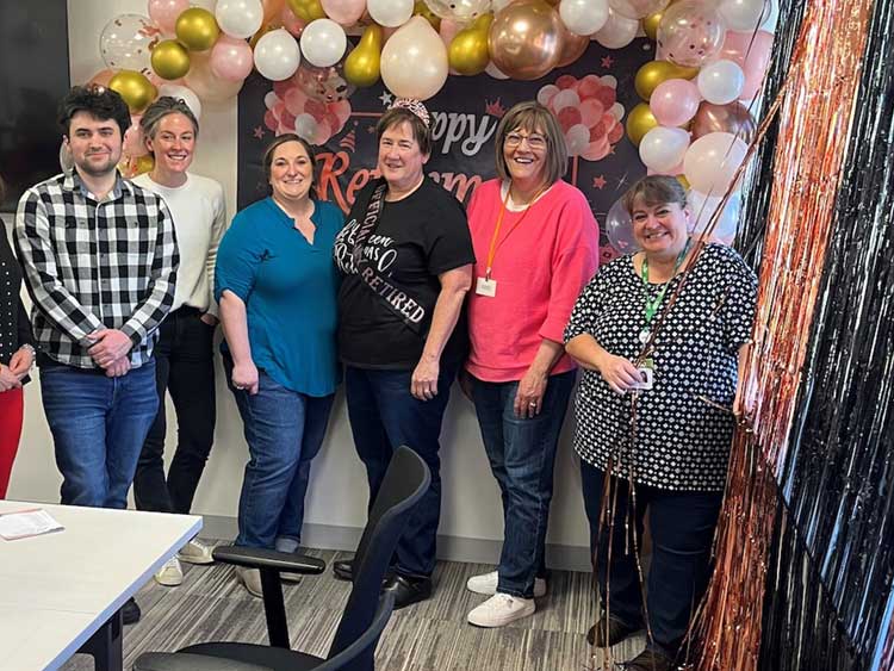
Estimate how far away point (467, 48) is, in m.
2.934
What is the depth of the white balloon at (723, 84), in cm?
274.4
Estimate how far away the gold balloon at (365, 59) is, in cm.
304.9
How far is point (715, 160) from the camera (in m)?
2.715
